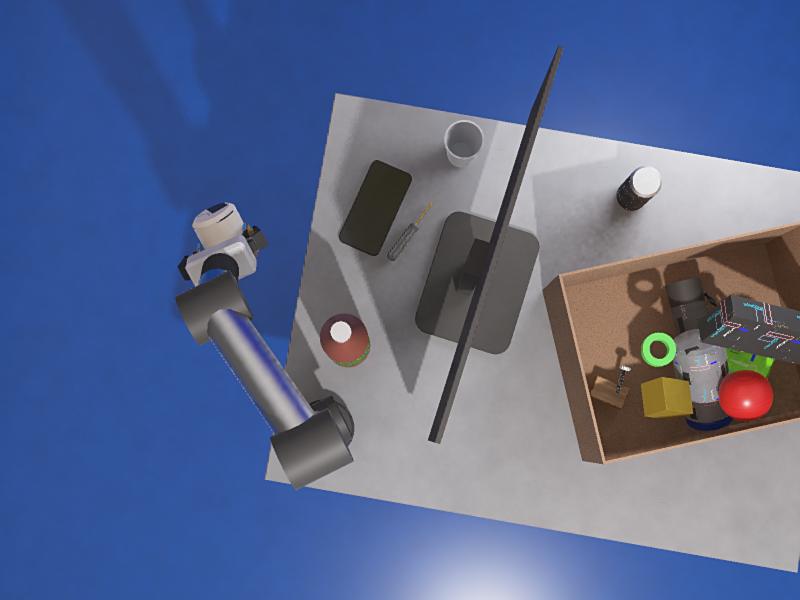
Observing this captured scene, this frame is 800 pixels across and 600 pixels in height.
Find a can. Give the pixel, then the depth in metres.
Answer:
(639, 188), 2.060 metres

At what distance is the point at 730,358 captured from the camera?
82.70 inches

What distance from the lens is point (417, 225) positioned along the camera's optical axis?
2.188m

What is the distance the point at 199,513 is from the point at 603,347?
1098mm

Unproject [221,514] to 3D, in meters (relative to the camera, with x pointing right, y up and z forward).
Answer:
(-0.398, -0.478, 2.808)

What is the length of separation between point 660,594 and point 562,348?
0.959 meters

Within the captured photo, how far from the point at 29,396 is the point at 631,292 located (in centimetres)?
141.7

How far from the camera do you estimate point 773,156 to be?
2.897m

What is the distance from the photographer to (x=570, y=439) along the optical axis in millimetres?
2150

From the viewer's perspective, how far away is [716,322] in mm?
1912

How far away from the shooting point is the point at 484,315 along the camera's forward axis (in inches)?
85.11

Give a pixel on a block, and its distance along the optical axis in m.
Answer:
[607, 392], 2.125 m

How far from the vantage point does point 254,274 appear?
9.396 ft

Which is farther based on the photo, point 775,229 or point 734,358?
point 734,358

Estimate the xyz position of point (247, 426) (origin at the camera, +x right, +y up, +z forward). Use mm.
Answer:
(-342, -284, 2828)

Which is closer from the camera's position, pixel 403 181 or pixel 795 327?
pixel 795 327

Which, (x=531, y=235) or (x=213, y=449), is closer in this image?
(x=531, y=235)

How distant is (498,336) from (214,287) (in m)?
0.640

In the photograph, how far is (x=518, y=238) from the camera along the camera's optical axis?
7.139 ft
